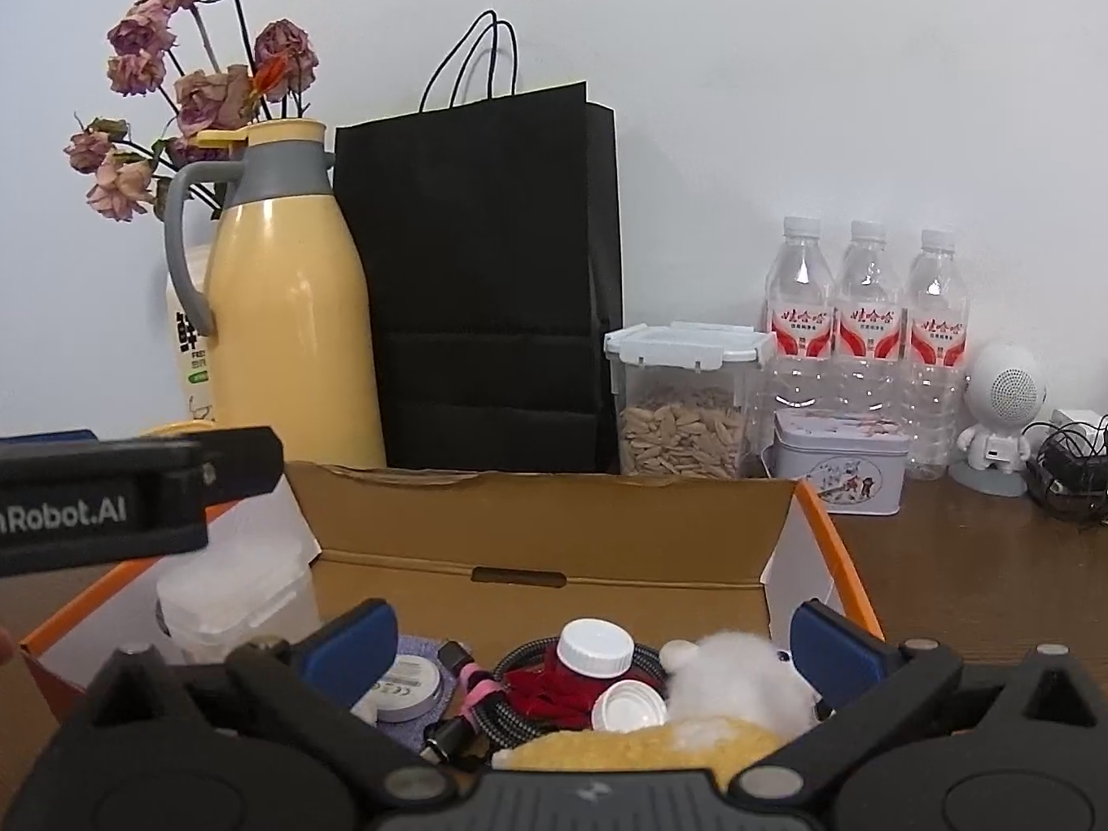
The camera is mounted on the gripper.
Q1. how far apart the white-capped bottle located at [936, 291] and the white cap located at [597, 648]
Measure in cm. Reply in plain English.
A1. Close to 43.0 centimeters.

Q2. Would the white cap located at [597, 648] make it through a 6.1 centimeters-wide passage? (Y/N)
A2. Y.

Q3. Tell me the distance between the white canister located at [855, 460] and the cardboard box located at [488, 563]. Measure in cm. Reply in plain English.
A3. Estimated: 27.6 centimeters.

